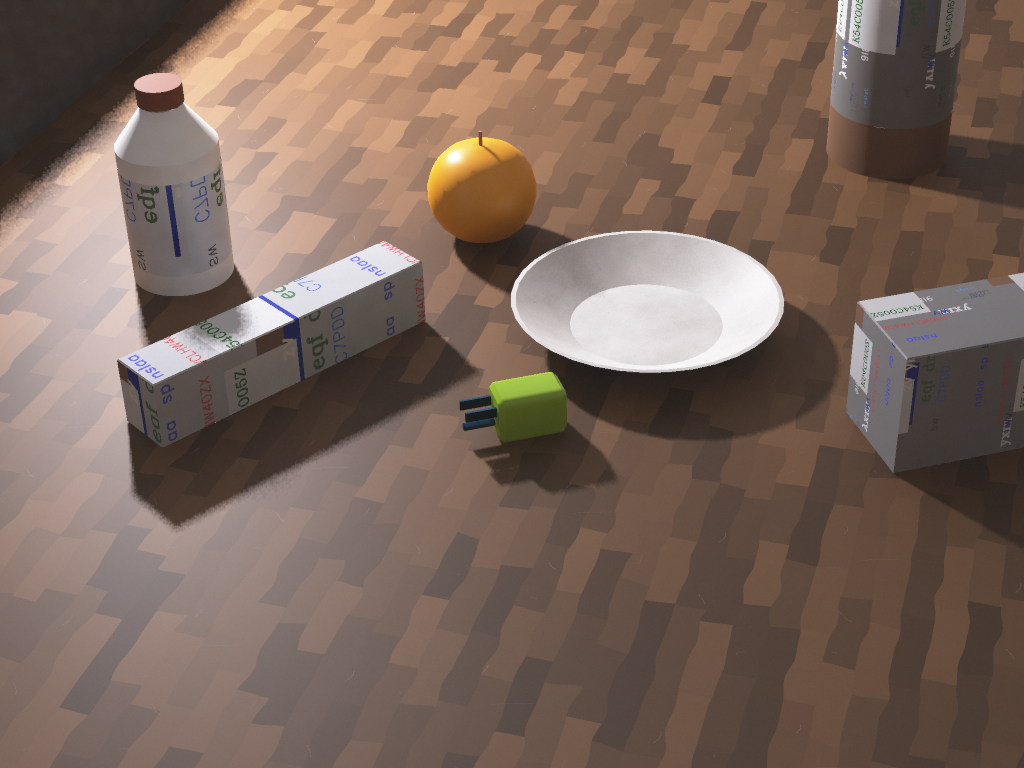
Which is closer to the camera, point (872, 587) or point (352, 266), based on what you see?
point (872, 587)

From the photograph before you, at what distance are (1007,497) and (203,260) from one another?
1.743ft

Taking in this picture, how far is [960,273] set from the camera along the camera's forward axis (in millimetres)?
1204

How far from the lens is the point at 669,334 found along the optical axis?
1142mm

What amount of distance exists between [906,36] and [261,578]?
0.61 metres

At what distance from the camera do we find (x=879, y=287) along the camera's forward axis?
1.19 meters

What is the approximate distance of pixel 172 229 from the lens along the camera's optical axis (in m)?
1.17

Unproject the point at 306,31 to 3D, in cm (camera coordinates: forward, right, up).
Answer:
(156.2, -17.6, 30.3)

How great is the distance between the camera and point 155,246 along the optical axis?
118.1 centimetres

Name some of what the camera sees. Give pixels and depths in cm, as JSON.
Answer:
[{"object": "box", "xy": [271, 342], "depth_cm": 108.3}, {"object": "charger", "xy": [520, 408], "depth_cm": 104.2}]

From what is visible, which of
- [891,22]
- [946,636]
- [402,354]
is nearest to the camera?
[946,636]

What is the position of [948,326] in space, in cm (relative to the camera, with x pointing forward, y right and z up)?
(100.6, 24.1, 3.2)

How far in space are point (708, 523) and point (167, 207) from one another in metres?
0.42

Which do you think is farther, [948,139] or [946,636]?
[948,139]

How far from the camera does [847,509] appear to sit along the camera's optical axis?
1.00m

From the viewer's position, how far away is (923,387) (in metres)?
0.99

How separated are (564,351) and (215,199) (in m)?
0.26

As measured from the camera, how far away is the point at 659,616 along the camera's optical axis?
3.045 feet
